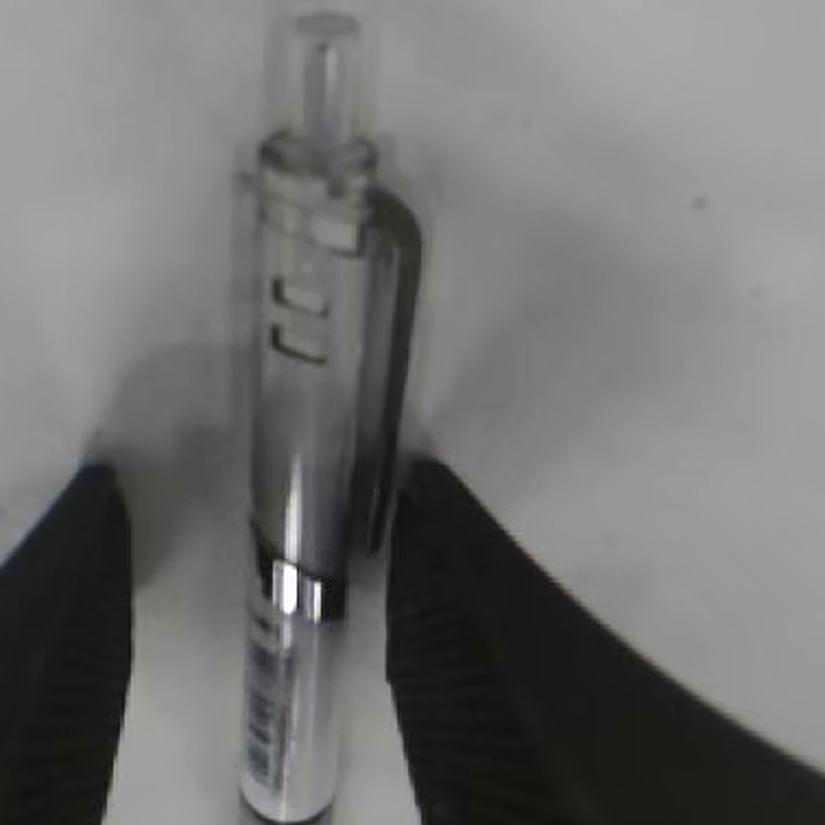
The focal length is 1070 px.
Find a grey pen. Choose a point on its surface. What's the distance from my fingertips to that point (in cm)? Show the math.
Where the fingertips would meet: pixel (255, 497), depth: about 12.1 cm
Grey pen: pixel (337, 238), depth: about 9.7 cm
Forward = object depth - fingertip depth = 9.7 - 12.1 = -2.4 cm
Right of the fingertips: about 0.8 cm
Down from the fingertips: about -2.8 cm
Total distance = sqrt(forward^2 + right^2 + down^2) = sqrt((-2.4)^2 + 0.8^2 + (-2.8)^2) = 3.8 cm
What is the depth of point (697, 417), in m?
0.115
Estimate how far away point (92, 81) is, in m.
0.096
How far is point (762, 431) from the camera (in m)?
0.116
